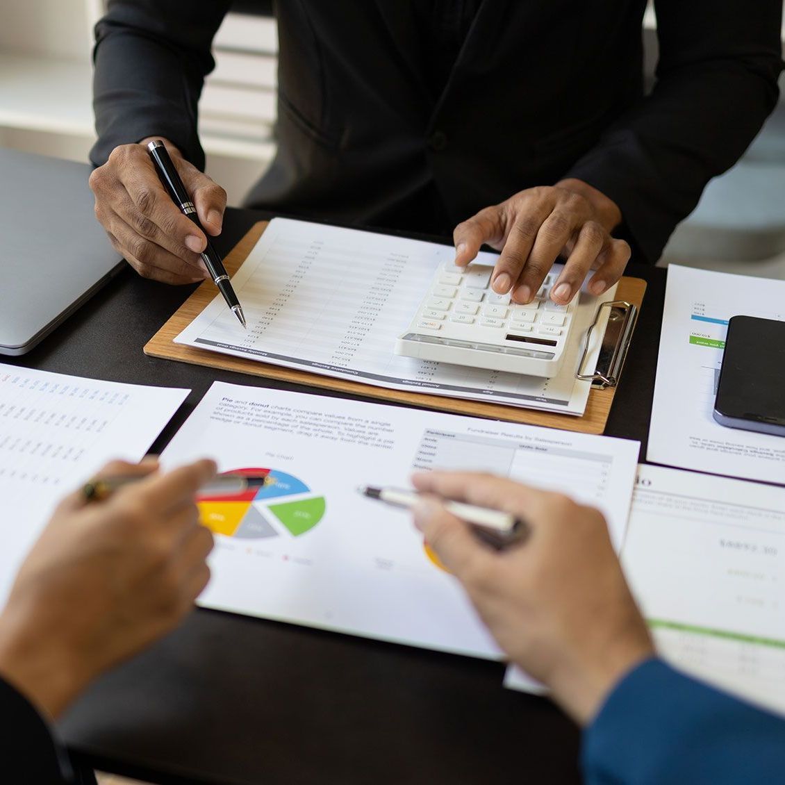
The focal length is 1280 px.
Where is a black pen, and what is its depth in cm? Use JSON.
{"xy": [207, 489], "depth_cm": 70.8}
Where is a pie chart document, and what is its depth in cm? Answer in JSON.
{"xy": [354, 531], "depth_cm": 72.9}
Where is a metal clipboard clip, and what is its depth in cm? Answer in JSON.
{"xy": [610, 344], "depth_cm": 88.4}
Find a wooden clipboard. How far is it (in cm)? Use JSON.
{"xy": [368, 390], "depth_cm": 84.0}
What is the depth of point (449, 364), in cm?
85.8
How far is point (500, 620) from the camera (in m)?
0.65
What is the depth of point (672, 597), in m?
0.70
